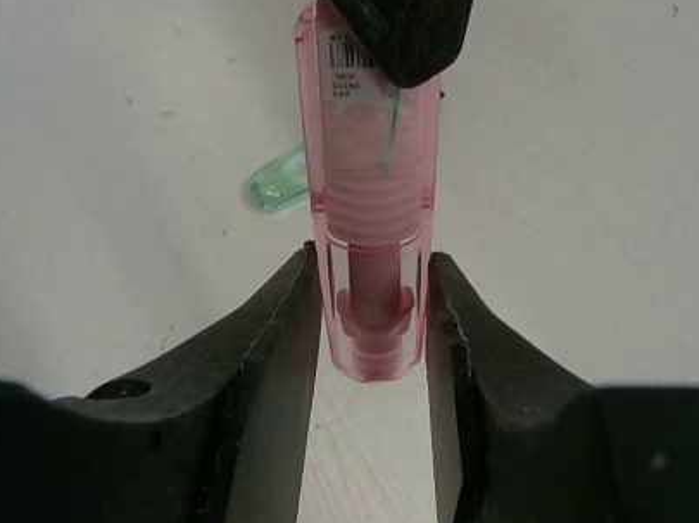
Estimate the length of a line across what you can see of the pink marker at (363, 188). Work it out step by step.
True span: about 2.4 cm
Edges: (311, 193), (433, 182)
Apparent span = sqrt((433 - 311)^2 + (193 - 182)^2) = 122 px
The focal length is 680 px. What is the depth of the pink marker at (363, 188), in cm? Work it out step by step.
Depth = focal length * true span / apparent span = 680 * 2.4 / 122 = 13.4 cm
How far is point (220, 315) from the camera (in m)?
0.299
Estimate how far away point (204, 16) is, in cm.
35.5
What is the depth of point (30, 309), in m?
0.280
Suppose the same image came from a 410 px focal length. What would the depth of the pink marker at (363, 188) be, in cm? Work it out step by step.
Depth = focal length * true span / apparent span = 410 * 2.4 / 122 = 8.1 cm
